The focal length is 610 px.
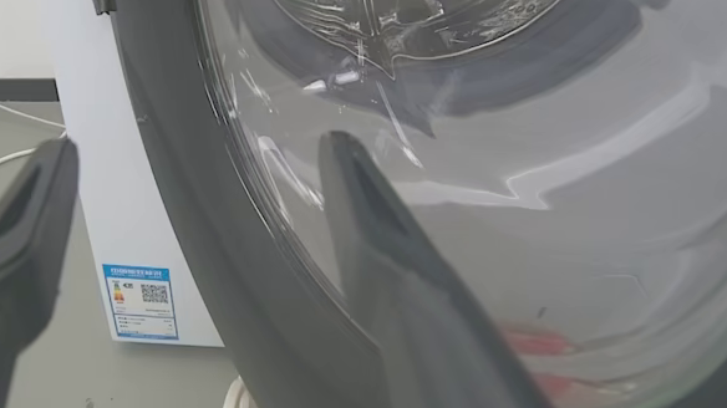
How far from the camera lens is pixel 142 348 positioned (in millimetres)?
686

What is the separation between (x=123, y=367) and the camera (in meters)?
0.667

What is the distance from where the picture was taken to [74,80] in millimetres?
449

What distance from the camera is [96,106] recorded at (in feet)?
1.530

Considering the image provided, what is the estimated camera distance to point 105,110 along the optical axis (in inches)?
18.45

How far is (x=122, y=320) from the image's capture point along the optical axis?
0.635 meters

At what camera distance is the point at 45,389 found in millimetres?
636

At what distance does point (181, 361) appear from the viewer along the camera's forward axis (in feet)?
2.225

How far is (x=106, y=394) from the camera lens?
2.099 feet
